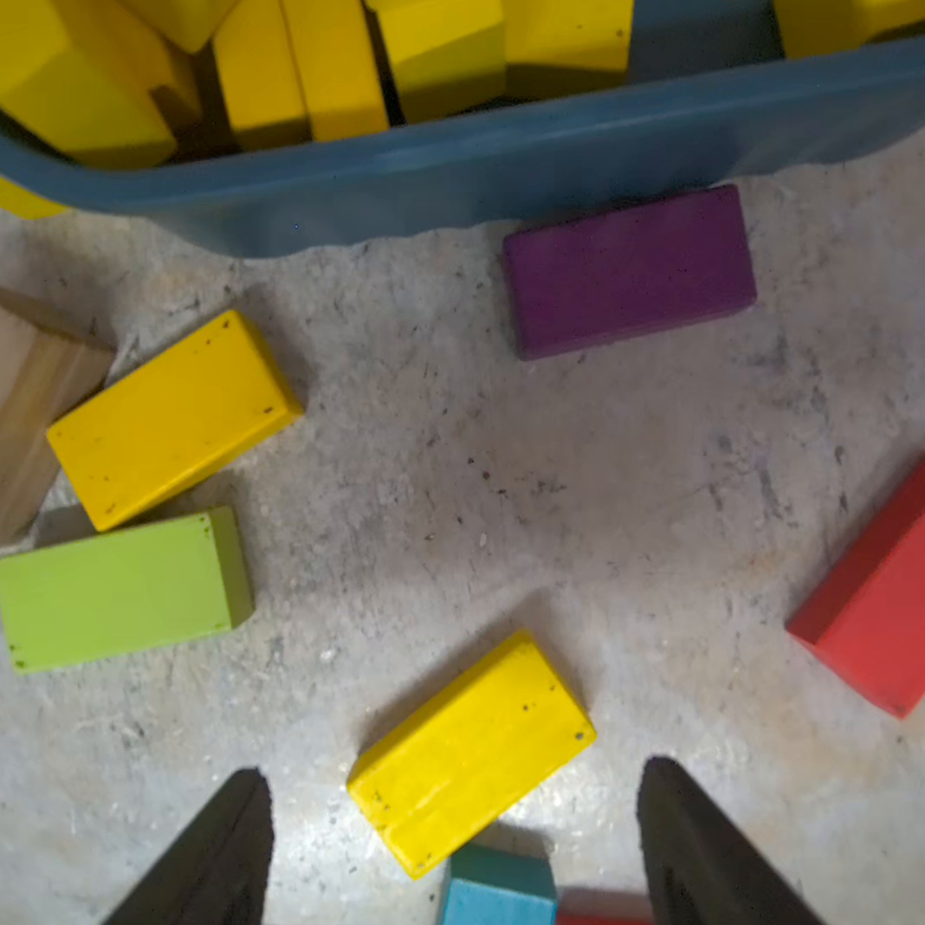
If a cover slid in from the right edge of the image, would the yellow bar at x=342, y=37 be hidden after or before the stray yellow block at x=504, y=726?
after

A curtain drawn sideways across the camera's view hides the stray yellow block at x=504, y=726 sooner than the yellow bar. Was it drawn from the right or left?
right

